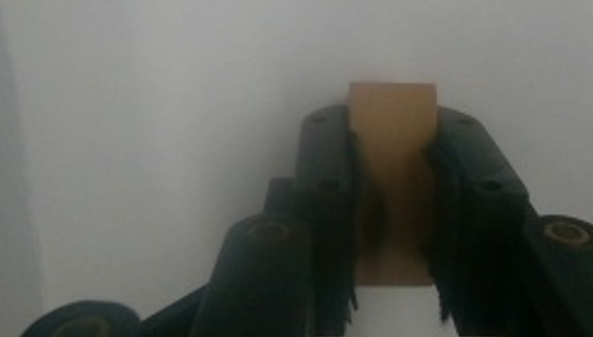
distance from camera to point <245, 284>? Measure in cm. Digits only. 6
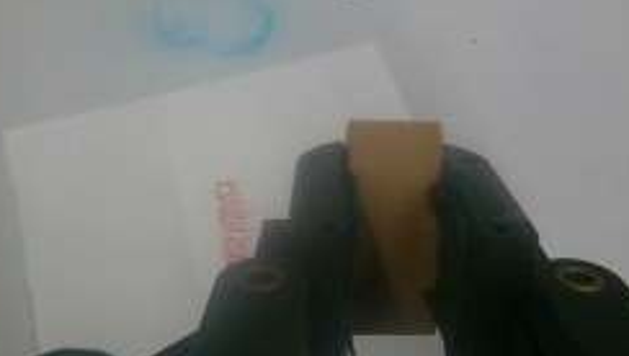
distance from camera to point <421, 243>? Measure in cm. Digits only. 9
